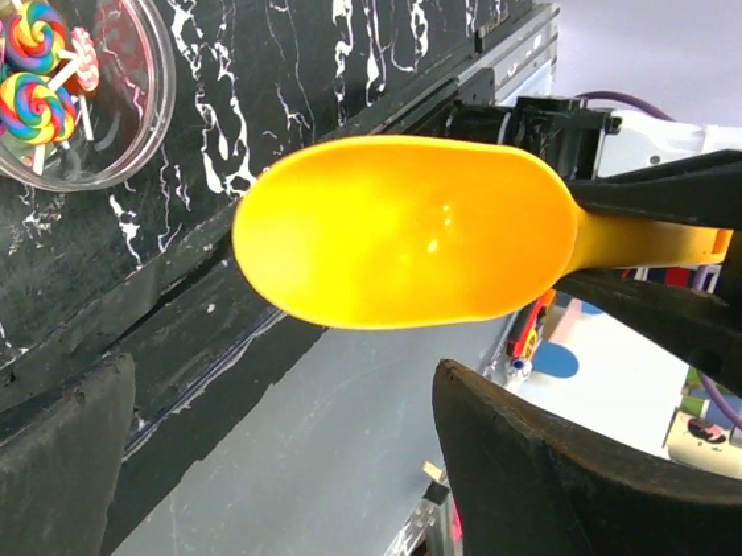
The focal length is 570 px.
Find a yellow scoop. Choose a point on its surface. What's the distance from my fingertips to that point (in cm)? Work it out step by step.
Where the fingertips would meet: pixel (280, 367), depth ≈ 14.9 cm
Yellow scoop: pixel (403, 233), depth ≈ 19.9 cm
Ahead = object depth - fingertip depth = 19.9 - 14.9 = 5.0 cm
Right of the fingertips ≈ 4.2 cm
Down from the fingertips ≈ -4.1 cm
Distance = √(ahead² + right² + down²) = √(5.0² + 4.2² + (-4.1)²) = 7.7 cm
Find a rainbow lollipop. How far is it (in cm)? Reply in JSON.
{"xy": [37, 29], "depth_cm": 21.1}
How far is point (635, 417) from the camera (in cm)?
266.0
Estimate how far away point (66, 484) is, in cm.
10.4
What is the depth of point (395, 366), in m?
0.60
